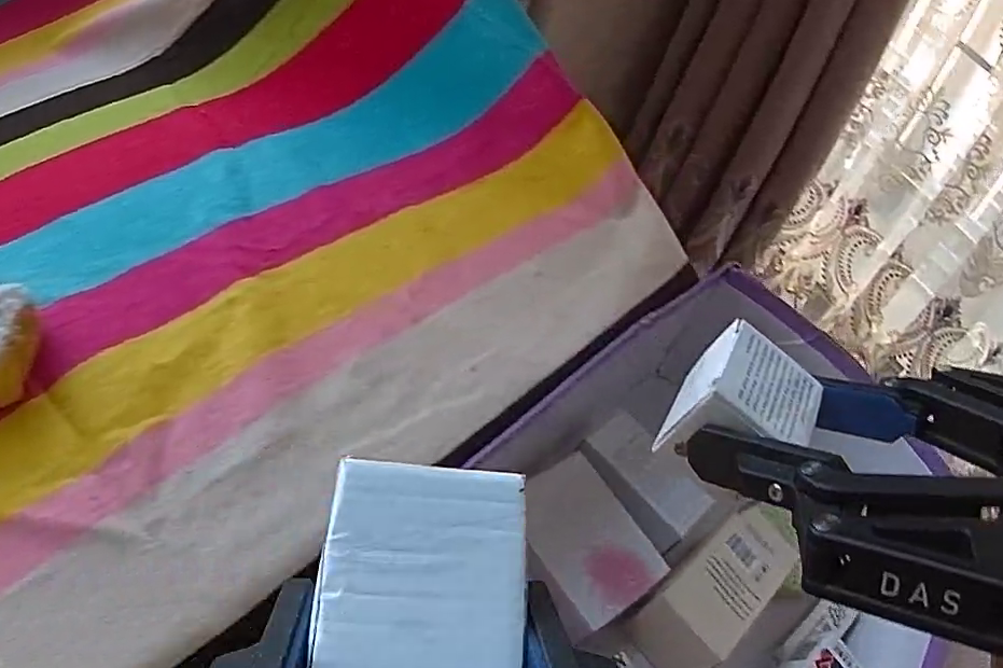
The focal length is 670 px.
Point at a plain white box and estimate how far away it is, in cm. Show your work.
Location: (419, 590)
Edge pixels: (317, 585), (525, 599)
Apparent size = sqrt((525 - 317)^2 + (599 - 585)^2) = 208 px
Actual size ≈ 3.4 cm
Distance = focal length * actual size / apparent size = 670 * 3.4 / 208 = 11.0 cm
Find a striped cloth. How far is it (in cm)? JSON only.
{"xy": [305, 202], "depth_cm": 34.5}
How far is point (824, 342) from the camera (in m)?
0.368
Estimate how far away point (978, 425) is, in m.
0.153
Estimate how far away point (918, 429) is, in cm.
17.2
